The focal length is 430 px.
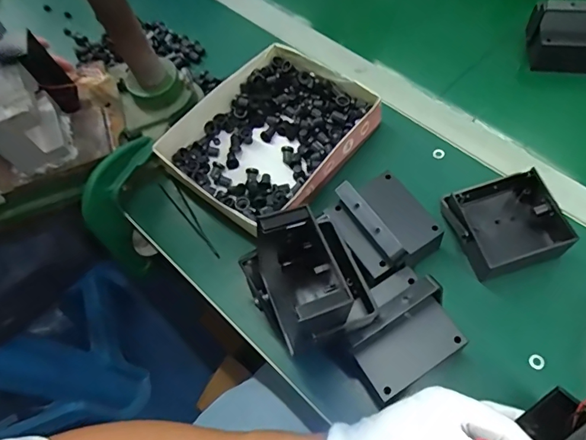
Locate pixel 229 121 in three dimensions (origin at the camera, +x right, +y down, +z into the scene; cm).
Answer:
(-7.2, -11.3, 50.7)

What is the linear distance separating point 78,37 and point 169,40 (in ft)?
0.448

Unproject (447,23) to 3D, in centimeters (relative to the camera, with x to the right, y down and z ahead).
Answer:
(31.7, -40.3, 86.6)

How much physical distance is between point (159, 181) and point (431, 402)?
0.353 m

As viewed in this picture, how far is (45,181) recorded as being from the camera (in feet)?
1.544

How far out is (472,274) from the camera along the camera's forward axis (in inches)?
15.92

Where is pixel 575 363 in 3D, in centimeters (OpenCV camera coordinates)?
(23.9, 12.2, 34.8)

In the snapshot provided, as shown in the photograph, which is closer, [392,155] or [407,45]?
[392,155]

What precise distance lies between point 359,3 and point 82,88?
60.5 centimetres

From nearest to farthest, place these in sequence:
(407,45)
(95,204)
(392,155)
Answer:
(95,204) → (392,155) → (407,45)

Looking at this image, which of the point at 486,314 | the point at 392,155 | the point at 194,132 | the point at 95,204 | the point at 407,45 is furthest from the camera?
the point at 407,45

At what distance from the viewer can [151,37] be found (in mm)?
589

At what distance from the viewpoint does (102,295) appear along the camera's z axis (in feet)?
3.687

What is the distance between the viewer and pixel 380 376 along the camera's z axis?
1.104 feet

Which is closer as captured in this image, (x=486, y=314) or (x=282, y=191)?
(x=486, y=314)

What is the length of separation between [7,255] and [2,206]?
217 millimetres

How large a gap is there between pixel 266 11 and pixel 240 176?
42.1cm

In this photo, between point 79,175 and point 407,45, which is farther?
point 407,45

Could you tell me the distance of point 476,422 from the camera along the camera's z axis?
278mm

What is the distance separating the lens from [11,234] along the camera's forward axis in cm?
52.8

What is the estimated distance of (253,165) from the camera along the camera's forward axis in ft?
1.606

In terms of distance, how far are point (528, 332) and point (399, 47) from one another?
2.538ft

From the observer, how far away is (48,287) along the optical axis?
72.5 centimetres
